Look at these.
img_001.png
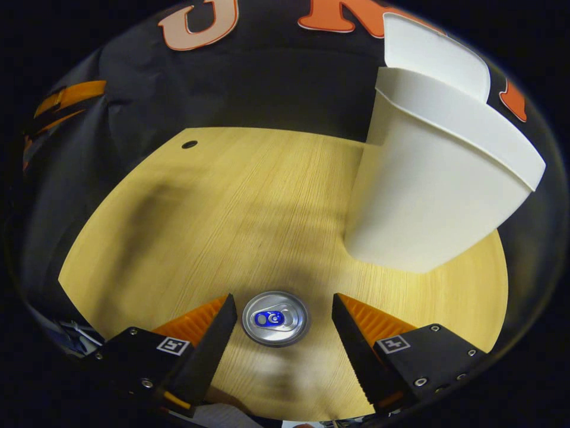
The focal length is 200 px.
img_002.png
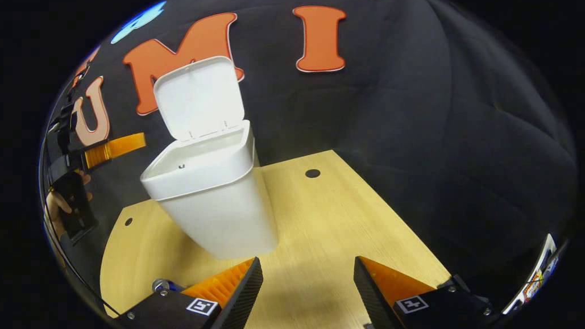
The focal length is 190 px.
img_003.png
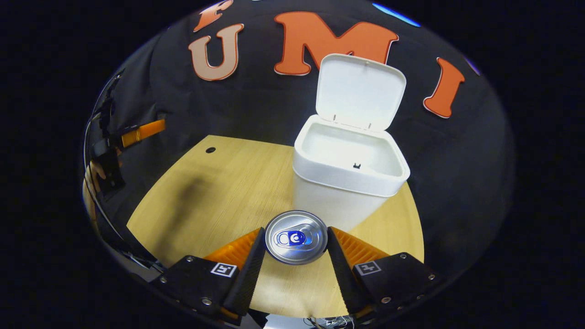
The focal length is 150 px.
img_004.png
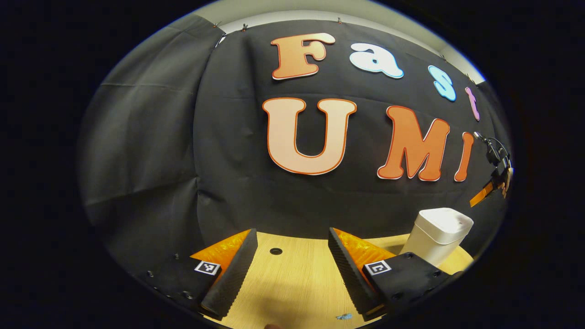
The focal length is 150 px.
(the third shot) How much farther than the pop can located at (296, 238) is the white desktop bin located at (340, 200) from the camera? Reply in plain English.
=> Relative to the pop can located at (296, 238), the white desktop bin located at (340, 200) is further back by 12.4 centimetres.
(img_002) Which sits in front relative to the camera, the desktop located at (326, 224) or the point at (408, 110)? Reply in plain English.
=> Measured from the camera, the closer of the desktop located at (326, 224) and the point at (408, 110) is the desktop located at (326, 224).
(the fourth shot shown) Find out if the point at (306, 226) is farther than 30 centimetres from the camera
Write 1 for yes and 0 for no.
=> 1
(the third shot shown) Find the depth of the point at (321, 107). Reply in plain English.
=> The distance between the camera and the point at (321, 107) comes out to 30.8 centimetres.
